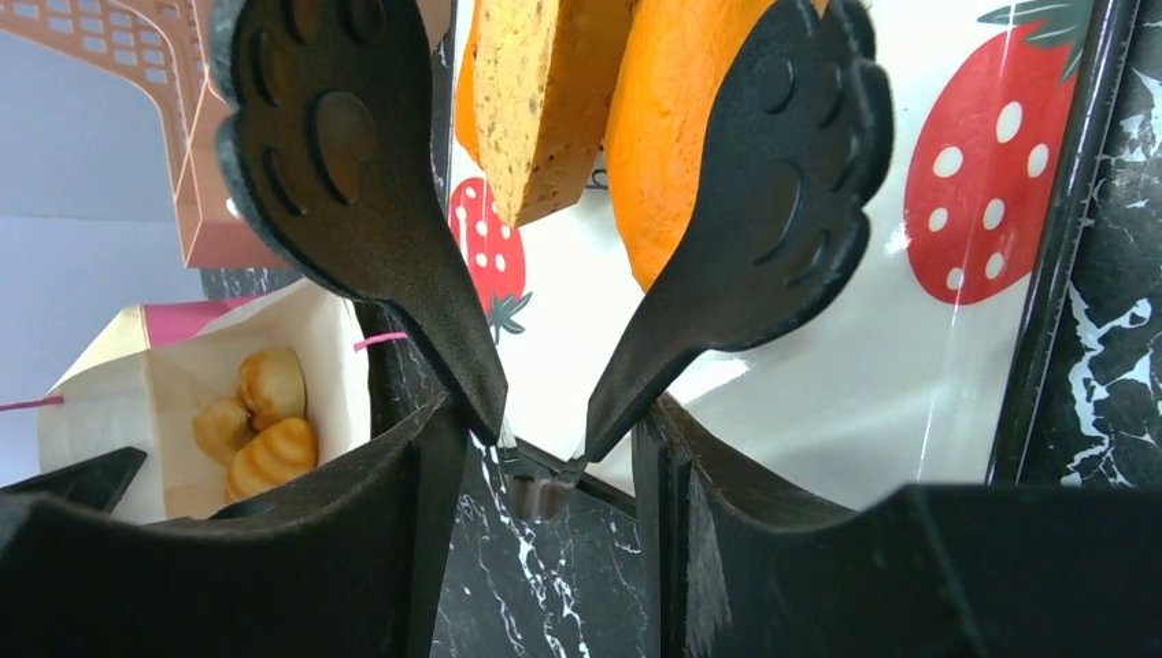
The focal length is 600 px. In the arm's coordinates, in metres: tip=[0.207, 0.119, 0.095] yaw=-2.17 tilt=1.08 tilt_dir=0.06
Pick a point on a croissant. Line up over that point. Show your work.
Croissant: pixel (267, 418)
Going straight down, the gripper lands at: (738, 367)
Gap right in the picture ~ -0.395 m
Gap up in the picture ~ -0.082 m
Picture right, in the arm's axes = (cos(yaw), sin(yaw)) = (cos(-2.17), sin(-2.17)) = (-0.564, -0.826)
Picture up, in the arm's axes = (-sin(yaw), cos(yaw)) = (0.826, -0.564)
Move = gap right * picture right + gap up * picture up = -0.395 * (-0.564, -0.826) + (-0.082) * (0.826, -0.564) = (0.155, 0.373) m
Target = tip + move = (0.207, 0.119) + (0.155, 0.373) = (0.362, 0.492) m
Distance to move = sqrt(0.155**2 + 0.373**2) = 0.404 m
Already lined up (within 0.02 m)? 0.404 >= 0.02, so no
